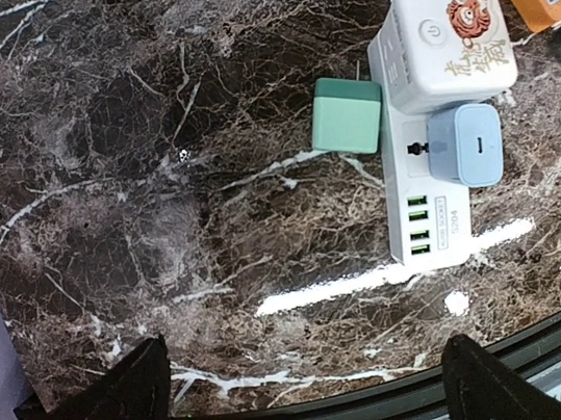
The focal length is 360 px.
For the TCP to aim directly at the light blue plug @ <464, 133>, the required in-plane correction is 7.9 cm to the right and 3.7 cm up.
